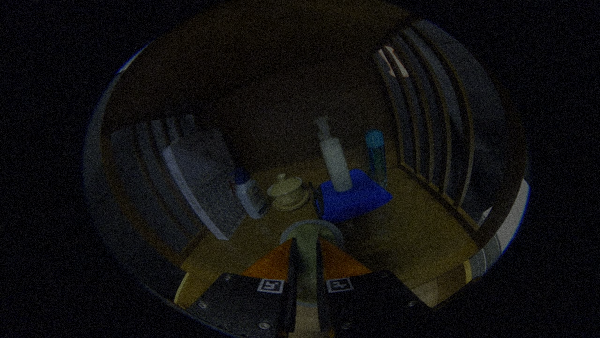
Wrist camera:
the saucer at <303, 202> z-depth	33.1 centimetres.
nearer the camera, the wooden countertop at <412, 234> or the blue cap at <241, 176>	The wooden countertop.
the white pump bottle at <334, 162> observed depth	31.0 centimetres.
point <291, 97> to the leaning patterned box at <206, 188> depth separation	6.3 centimetres.
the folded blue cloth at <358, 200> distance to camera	27.2 centimetres.
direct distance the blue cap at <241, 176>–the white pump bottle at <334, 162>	19.7 centimetres.
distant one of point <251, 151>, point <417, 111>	Point <251, 151>.
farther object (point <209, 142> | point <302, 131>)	Point <302, 131>.
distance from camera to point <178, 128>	29.4 centimetres.
